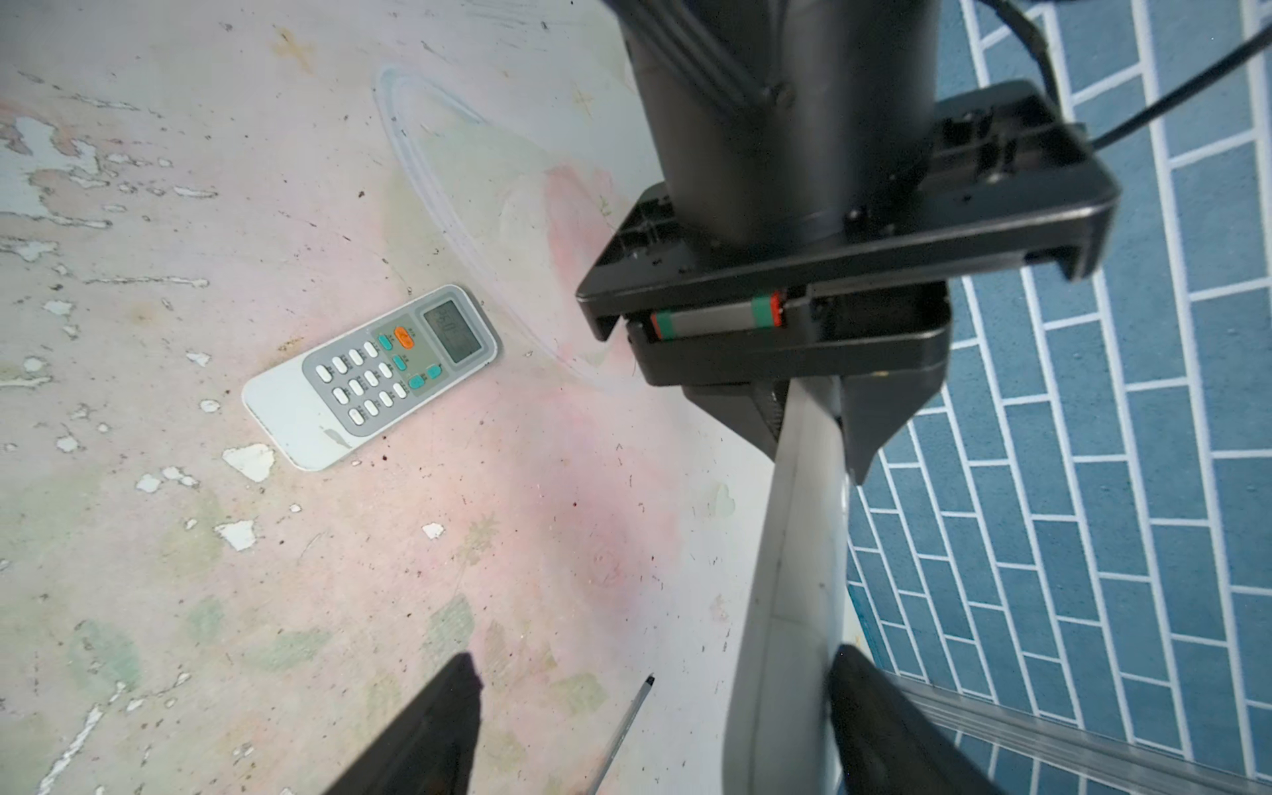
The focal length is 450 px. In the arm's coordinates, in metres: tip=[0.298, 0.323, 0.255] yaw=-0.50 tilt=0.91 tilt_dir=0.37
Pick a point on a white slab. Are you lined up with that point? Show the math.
White slab: pixel (792, 585)
Where the gripper would land if it went straight down: (642, 673)
Offset right in the picture ≈ 0.021 m
Offset up in the picture ≈ 0.017 m
Picture right, in the arm's axes = (cos(yaw), sin(yaw)) = (cos(-0.50), sin(-0.50)) = (0.878, -0.479)
Picture up, in the arm's axes = (-sin(yaw), cos(yaw)) = (0.479, 0.878)
Move = offset right × picture right + offset up × picture up = 0.021 × (0.878, -0.479) + 0.017 × (0.479, 0.878) = (0.027, 0.005) m
Target = tip + move = (0.298, 0.323) + (0.027, 0.005) = (0.325, 0.328) m
Distance to move = √(0.027² + 0.005²) = 0.027 m
Lined up (within 0.02 m)? 0.027 ≥ 0.02, so no
